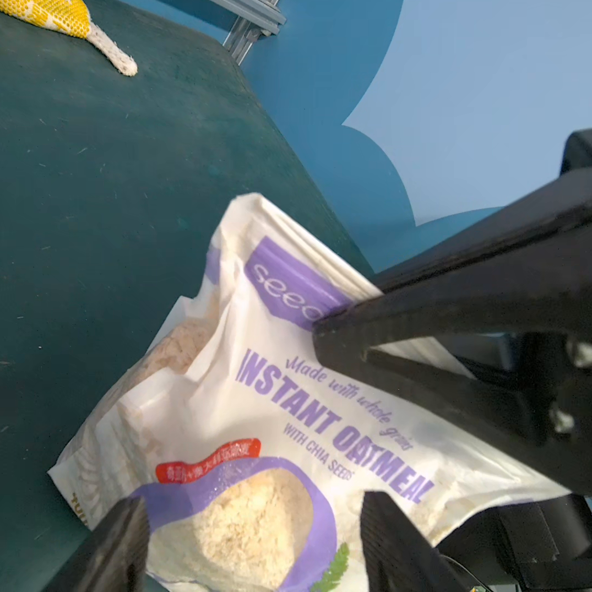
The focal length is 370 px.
State the distance between the gripper fingertips and the bag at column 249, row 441. Answer in mm. Roughly is fine.
=> 26 millimetres.
